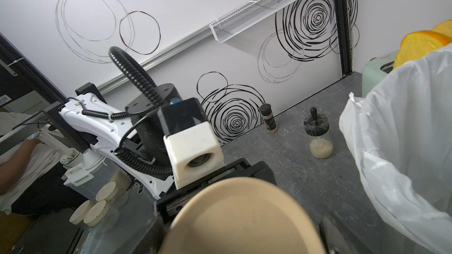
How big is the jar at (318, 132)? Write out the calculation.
Physical span ≈ 14.9 cm
Edges: (312, 107), (324, 158)
Span in pixels = √((324 - 312)² + (158 - 107)²) = 52 px
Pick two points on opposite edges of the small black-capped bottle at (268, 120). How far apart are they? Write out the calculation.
Physical span ≈ 11.3 cm
Edges: (264, 103), (272, 133)
Span in pixels = √((272 - 264)² + (133 - 103)²) = 31 px
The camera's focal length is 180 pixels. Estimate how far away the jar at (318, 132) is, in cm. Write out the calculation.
Distance = focal length × physical span / span in pixels = 180 × 14.9 / 52 = 51.6 cm
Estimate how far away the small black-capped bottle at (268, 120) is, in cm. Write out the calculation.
Distance = focal length × physical span / span in pixels = 180 × 11.3 / 31 = 65.6 cm
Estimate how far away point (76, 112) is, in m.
0.343
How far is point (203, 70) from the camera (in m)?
0.671
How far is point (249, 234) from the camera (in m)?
0.078
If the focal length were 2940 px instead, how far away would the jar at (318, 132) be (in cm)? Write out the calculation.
Distance = focal length × physical span / span in pixels = 2940 × 14.9 / 52 = 842.4 cm
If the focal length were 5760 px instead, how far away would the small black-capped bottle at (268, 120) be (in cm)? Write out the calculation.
Distance = focal length × physical span / span in pixels = 5760 × 11.3 / 31 = 2099.6 cm
